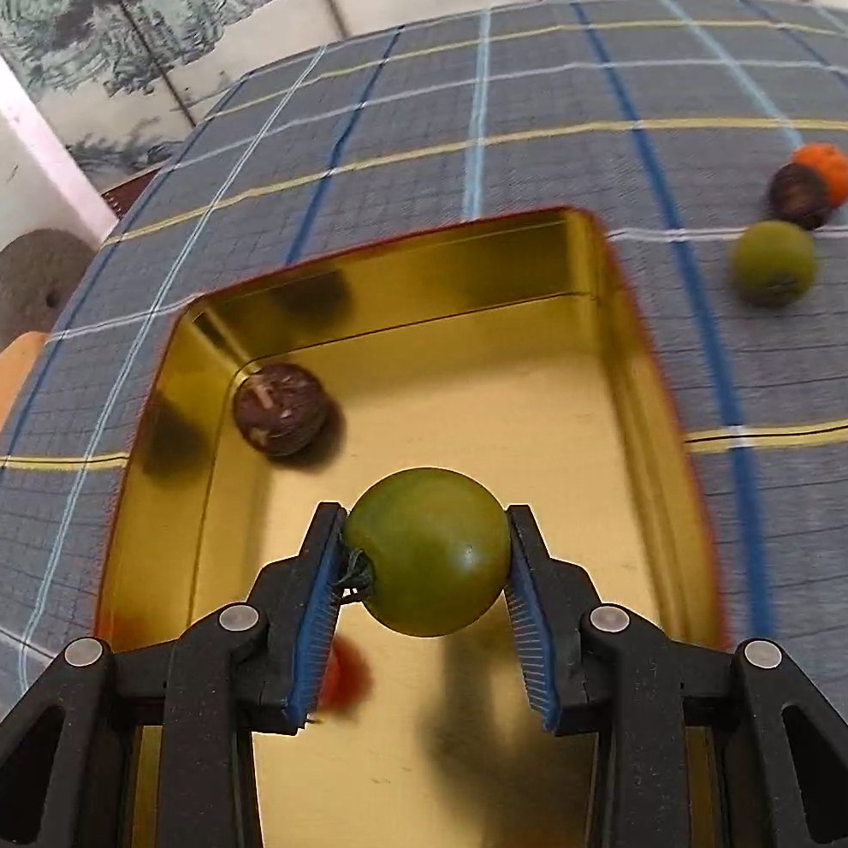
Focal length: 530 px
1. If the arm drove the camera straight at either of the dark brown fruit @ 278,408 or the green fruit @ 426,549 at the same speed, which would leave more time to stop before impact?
the dark brown fruit
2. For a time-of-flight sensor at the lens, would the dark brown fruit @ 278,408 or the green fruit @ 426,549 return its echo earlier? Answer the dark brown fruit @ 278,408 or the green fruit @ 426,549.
the green fruit
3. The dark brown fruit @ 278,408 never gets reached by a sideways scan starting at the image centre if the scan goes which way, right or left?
right
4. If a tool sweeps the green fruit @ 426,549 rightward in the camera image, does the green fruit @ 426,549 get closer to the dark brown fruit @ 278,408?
no
